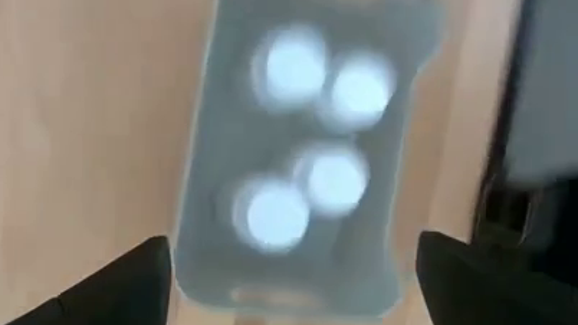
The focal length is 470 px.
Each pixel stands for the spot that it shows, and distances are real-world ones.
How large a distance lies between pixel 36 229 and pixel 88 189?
0.04 meters

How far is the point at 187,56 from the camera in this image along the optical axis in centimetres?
28.7

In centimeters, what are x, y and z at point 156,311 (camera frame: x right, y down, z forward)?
(-2.6, 2.9, 9.0)

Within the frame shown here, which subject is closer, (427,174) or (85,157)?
(85,157)

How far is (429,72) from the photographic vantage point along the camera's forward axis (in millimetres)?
344

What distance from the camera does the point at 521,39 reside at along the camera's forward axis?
14.49 inches

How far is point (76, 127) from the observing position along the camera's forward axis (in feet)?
0.87

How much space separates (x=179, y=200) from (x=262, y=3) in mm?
137

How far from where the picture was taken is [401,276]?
0.35m

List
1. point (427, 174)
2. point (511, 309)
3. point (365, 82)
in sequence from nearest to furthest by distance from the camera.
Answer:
point (511, 309)
point (365, 82)
point (427, 174)

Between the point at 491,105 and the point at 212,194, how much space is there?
0.22m

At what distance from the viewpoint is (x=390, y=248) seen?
344 millimetres

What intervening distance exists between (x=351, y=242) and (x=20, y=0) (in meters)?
0.26

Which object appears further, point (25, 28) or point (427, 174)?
point (427, 174)

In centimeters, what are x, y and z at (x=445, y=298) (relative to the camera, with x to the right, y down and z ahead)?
(3.1, 2.7, 9.6)

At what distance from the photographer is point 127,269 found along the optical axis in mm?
83

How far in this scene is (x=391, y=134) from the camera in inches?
13.29

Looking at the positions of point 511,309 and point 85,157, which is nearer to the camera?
point 511,309

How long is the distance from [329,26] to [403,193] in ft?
0.42

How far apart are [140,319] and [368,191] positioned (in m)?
0.27

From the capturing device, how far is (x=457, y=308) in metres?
0.09

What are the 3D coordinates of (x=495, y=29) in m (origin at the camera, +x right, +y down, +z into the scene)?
(0.152, -0.099, 0.360)

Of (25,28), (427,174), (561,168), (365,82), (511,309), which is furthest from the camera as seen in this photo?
(561,168)
